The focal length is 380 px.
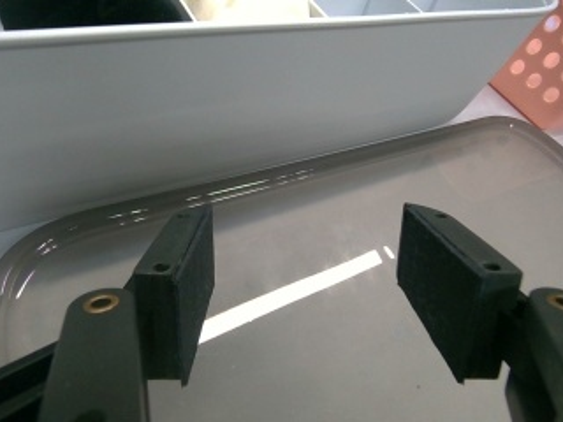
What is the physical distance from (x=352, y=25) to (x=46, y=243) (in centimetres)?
12.9

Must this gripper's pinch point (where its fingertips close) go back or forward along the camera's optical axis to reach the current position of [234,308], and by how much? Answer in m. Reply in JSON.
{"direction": "forward", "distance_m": 0.024}

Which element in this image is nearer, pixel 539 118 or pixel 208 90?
pixel 208 90

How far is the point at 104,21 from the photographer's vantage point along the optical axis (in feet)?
0.354

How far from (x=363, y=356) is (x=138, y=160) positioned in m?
0.106

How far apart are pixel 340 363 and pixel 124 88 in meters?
0.113

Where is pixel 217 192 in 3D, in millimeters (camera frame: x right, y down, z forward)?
(-28, -8, 164)

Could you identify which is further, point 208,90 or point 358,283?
point 358,283

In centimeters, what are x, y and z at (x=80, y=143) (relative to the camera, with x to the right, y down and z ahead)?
(-6.0, -2.0, 11.1)

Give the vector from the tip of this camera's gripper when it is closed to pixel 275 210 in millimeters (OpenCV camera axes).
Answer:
(-8, -8, 56)

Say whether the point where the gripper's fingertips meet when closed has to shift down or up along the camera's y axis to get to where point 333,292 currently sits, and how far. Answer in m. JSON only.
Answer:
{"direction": "down", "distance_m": 0.025}

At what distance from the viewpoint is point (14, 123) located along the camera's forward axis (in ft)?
0.316

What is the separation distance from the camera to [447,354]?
81 mm

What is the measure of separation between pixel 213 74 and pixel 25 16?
5.6 cm

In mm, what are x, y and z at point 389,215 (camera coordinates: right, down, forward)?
(52, 2, 185)

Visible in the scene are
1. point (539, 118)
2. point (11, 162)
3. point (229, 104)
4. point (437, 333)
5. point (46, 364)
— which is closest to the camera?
point (46, 364)

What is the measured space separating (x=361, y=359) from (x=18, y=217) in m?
0.130

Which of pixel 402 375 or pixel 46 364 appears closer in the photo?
pixel 46 364

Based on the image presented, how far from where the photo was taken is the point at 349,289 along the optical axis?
0.155 meters

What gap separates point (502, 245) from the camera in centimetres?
19.2

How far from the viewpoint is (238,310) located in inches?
5.44

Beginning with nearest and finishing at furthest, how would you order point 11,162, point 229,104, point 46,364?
point 46,364 < point 11,162 < point 229,104

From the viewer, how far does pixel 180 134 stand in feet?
0.424

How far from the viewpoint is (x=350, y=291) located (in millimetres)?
155

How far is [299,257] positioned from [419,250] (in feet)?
0.235

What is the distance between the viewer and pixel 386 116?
0.190 metres

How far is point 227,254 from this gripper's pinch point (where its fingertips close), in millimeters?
46
